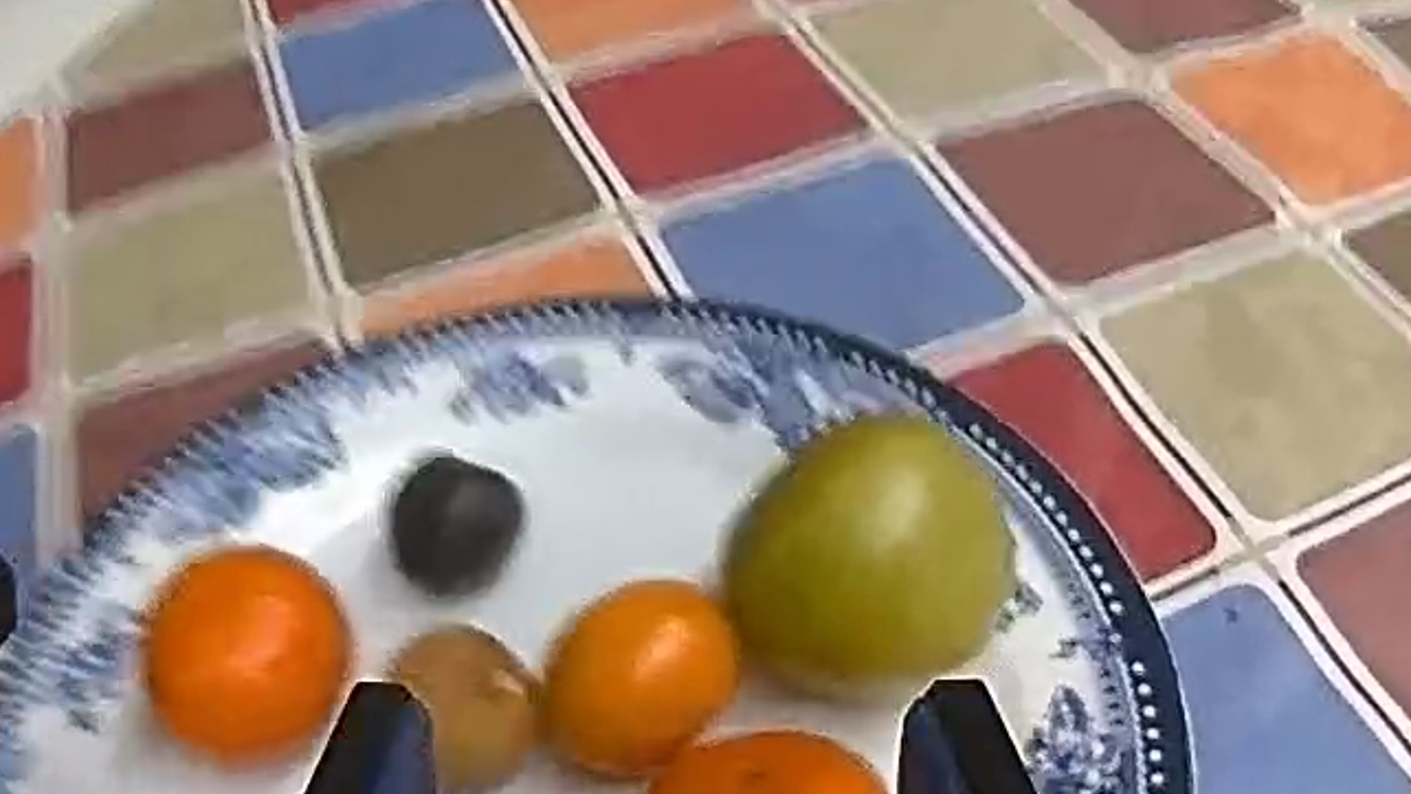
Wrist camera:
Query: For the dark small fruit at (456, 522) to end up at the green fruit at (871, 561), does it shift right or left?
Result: right
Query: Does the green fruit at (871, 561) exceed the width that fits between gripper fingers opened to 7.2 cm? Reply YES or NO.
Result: NO
